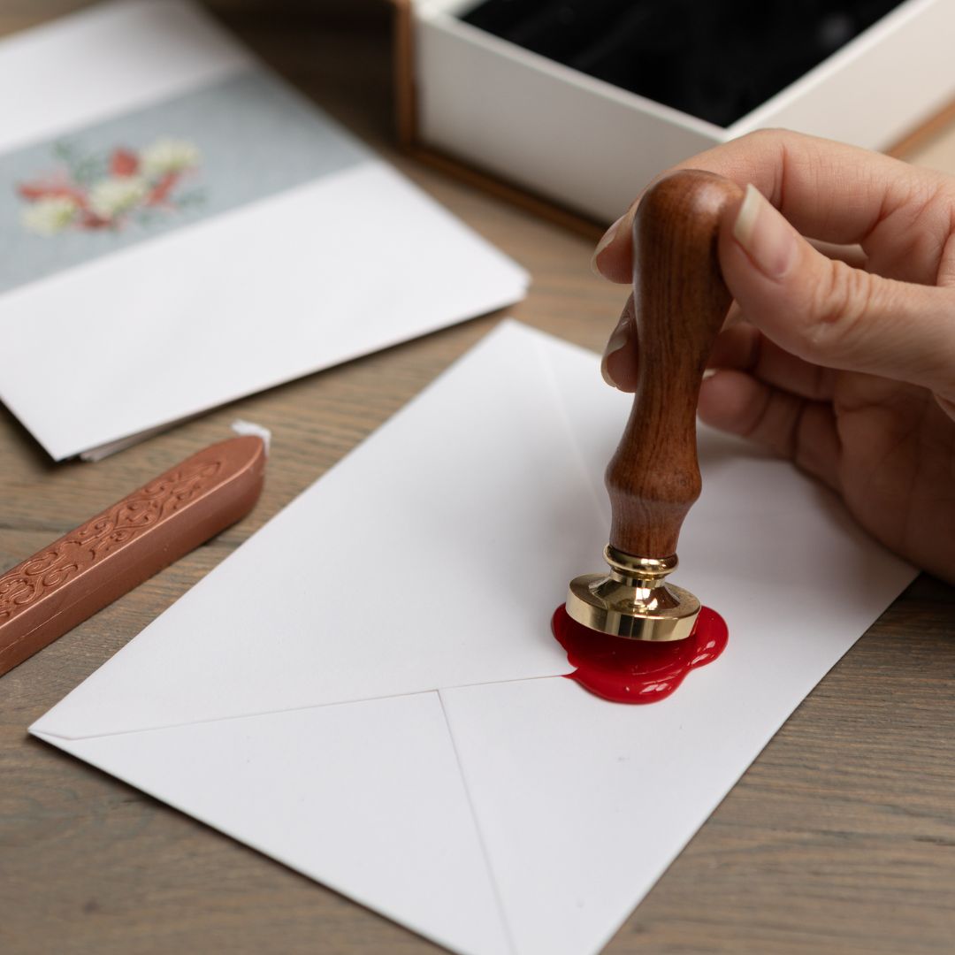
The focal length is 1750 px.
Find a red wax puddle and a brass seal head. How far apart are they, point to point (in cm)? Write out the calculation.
Red wax puddle: pixel (637, 657), depth ≈ 33.6 cm
Brass seal head: pixel (633, 599), depth ≈ 33.0 cm
Offset in the image plane ≈ 1.2 cm
Depth offset = 33.6 − 33.0 = 0.6 cm
Distance = √(offset in the image plane² + depth offset²) = √(1.2² + 0.6²) = 1.3 cm
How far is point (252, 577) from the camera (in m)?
0.351
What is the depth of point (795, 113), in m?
0.403
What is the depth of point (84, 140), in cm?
46.2
